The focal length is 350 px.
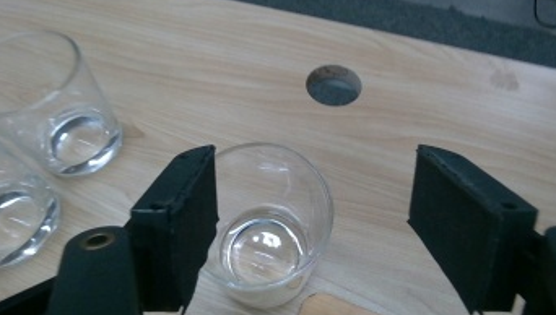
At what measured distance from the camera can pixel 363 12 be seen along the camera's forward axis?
1271 millimetres

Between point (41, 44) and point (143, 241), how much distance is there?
9.18 inches

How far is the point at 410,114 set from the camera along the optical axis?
29.4 cm

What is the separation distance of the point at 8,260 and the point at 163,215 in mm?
237

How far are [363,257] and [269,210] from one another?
7.2 centimetres

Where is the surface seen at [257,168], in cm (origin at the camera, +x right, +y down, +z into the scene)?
(-1.5, 0.8, 27.2)

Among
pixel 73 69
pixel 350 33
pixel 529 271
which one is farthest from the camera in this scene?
pixel 350 33

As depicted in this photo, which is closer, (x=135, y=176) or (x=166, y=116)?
(x=135, y=176)

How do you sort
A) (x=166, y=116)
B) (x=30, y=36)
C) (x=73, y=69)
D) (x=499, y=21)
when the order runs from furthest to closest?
1. (x=499, y=21)
2. (x=166, y=116)
3. (x=30, y=36)
4. (x=73, y=69)

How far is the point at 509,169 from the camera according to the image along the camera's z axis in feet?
0.870

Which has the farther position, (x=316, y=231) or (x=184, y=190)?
(x=316, y=231)

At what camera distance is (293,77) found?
12.61 inches

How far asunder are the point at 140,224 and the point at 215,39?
1.020ft

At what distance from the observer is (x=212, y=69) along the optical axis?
327 millimetres

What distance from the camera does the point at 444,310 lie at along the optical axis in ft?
0.712

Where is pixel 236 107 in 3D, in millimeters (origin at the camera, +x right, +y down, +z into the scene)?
(-35, -43, 303)

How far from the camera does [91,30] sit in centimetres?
36.0

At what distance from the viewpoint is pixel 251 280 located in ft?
0.755

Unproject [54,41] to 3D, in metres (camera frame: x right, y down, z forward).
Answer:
(-0.149, -0.078, 0.235)

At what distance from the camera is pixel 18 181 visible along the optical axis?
0.251 meters

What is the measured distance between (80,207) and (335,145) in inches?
7.73

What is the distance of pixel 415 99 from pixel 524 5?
1.357 meters

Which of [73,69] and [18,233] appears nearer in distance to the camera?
[73,69]
